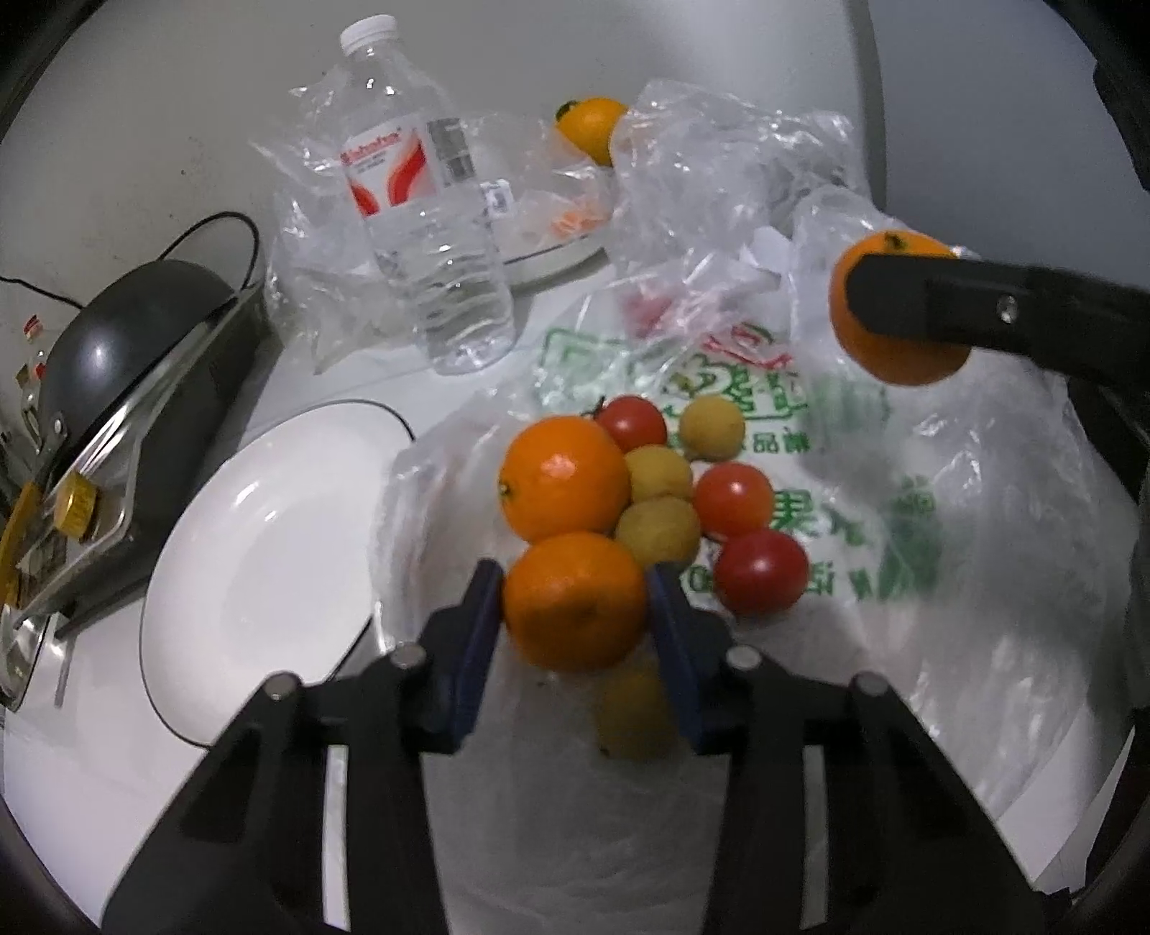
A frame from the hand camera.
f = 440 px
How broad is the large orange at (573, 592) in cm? 3.6 centimetres
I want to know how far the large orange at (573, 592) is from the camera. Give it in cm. 10.2 centimetres
